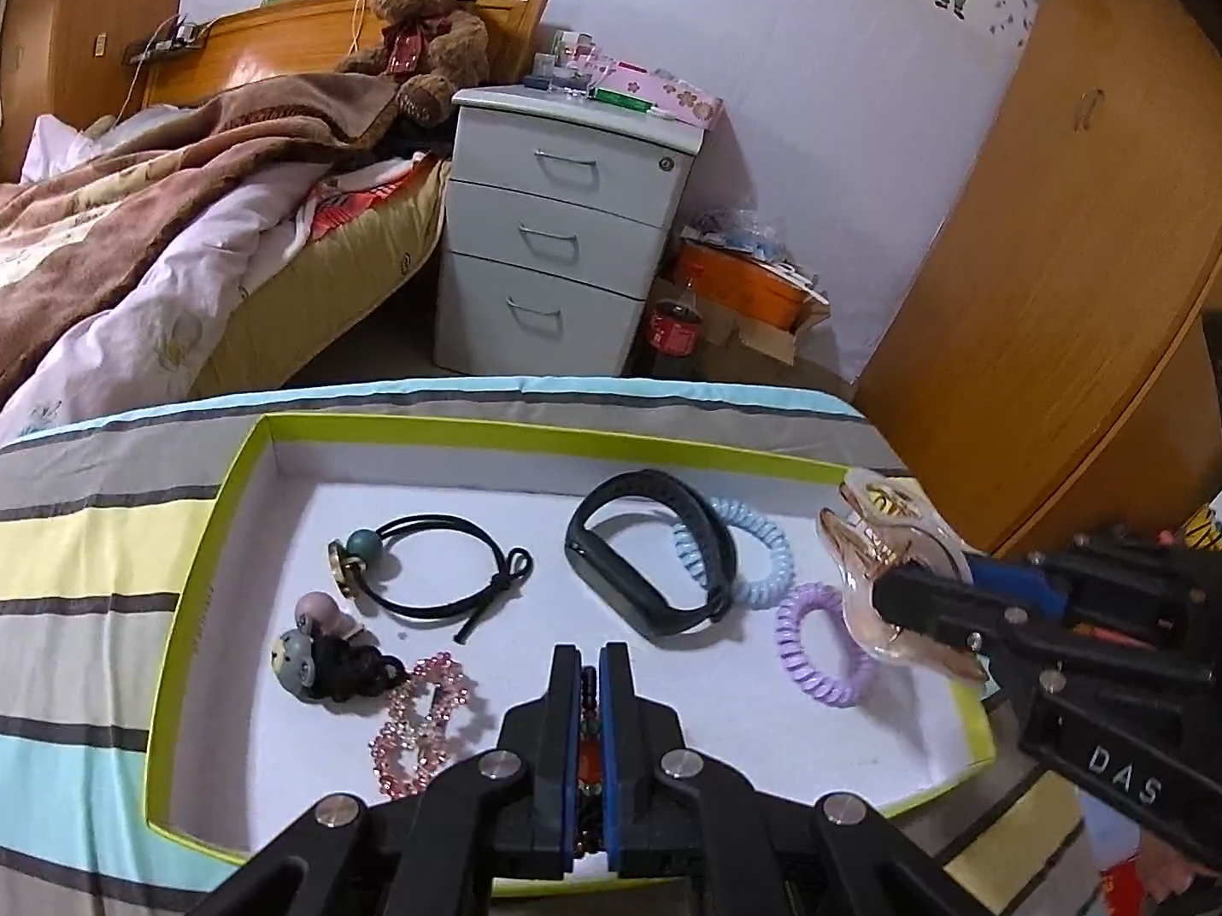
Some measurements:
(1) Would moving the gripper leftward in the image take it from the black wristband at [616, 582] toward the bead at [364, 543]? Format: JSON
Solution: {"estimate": "yes"}
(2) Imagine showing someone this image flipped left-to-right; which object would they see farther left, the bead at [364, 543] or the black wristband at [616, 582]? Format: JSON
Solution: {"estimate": "the black wristband"}
